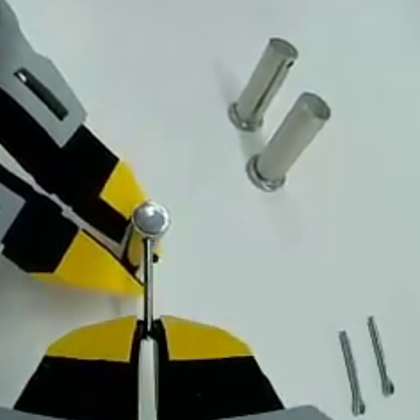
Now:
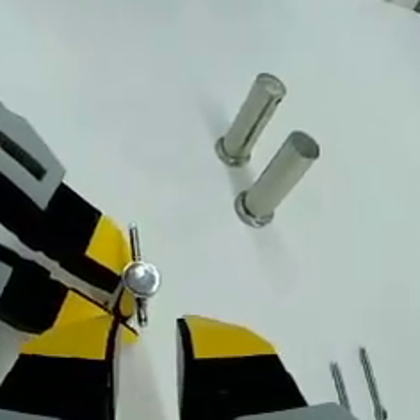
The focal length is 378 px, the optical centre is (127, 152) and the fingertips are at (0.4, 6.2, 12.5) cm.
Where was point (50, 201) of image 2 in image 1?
[69, 141]
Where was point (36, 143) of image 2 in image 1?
[60, 84]
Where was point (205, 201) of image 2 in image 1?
[217, 163]
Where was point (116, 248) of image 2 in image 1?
[130, 194]
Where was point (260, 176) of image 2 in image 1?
[272, 138]
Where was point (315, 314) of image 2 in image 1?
[324, 280]
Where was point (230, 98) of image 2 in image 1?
[242, 66]
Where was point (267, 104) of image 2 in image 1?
[279, 68]
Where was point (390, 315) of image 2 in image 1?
[400, 288]
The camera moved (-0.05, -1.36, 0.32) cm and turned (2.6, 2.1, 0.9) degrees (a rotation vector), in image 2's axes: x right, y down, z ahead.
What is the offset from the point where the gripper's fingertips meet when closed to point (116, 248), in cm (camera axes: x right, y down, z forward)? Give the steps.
Same point in image 1: (130, 194)
Lens distortion: small
With the camera's turn undone = (130, 194) rotated by (-2.6, -2.1, -0.9) degrees = (117, 212)
Disparity in y = 212 - 248 = -36 px
Pixels from centre = 212 - 152 = 60 px
Depth = (focal length · move down - pixels from centre · move ahead) / disparity = (378 · (-1.36) - 60 · 0.32) / (-36) = (-514.08 - 19.2) / (-36) = -533.28 / (-36) = 14.8 cm
Right of the camera = (x - centre x) · depth / focal length = (116 - 127) · 14.8 / 378 = -0.4 cm
Down from the camera = (y - centre y) · depth / focal length = (248 - 152) · 14.8 / 378 = 3.8 cm
Offset = (right, down, depth) - fingertips = (-0.4, 3.8, 14.8) - (0.4, 6.2, 12.5) = (-0.8, -2.4, 2.3) cm
Between the fingers? no
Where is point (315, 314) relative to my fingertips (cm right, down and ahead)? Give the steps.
Same point in image 1: (324, 280)
Lens distortion: too large to triangulate
Depth ≈ 18.4 cm
Right of the camera ≈ 10.9 cm
Down from the camera ≈ 9.4 cm
Offset = (right, down, depth) - fingertips = (10.9, 9.4, 18.4) - (0.4, 6.2, 12.5) = (10.5, 3.2, 5.9) cm
Between the fingers? no
